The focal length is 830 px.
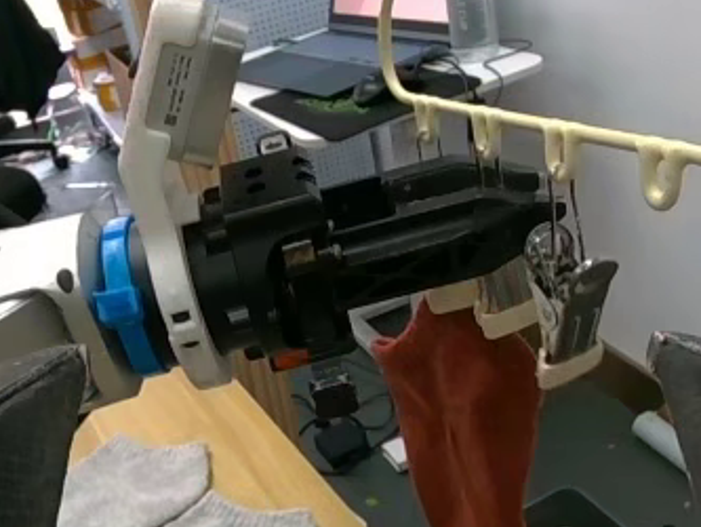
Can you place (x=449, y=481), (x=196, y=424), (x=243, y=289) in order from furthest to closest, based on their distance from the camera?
(x=196, y=424) → (x=449, y=481) → (x=243, y=289)

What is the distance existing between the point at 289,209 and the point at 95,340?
7.1 cm

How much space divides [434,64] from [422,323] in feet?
3.513

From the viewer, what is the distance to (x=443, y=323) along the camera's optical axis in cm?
31.5

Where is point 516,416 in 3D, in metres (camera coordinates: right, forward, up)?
(0.063, 0.320, -0.059)

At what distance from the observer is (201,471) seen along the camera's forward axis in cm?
49.2

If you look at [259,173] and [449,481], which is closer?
[259,173]

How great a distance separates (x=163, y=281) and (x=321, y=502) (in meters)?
0.265

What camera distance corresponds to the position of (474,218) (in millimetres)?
252

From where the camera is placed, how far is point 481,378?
313 millimetres

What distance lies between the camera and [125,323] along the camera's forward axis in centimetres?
24.6

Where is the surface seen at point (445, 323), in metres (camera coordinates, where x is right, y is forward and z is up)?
(0.035, 0.315, -0.023)

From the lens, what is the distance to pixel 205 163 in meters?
0.244

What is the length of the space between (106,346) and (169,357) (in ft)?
0.068

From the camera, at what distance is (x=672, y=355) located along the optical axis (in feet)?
0.348

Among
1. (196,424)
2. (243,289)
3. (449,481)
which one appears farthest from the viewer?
(196,424)

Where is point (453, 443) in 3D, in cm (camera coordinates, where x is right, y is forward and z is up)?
(4.2, 33.8, -7.4)

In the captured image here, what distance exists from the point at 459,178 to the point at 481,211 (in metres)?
0.026

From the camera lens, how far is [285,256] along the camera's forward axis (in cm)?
24.3

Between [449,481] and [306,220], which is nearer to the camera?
[306,220]

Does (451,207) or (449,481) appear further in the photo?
(449,481)

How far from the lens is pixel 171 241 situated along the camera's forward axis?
240mm

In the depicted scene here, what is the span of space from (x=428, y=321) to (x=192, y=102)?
5.33 inches
